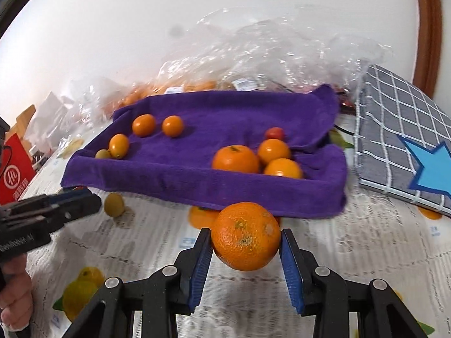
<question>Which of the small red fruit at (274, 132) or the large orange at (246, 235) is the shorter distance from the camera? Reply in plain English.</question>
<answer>The nearer one is the large orange.</answer>
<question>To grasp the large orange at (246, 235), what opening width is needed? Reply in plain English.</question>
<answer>Something like 3.9 centimetres.</answer>
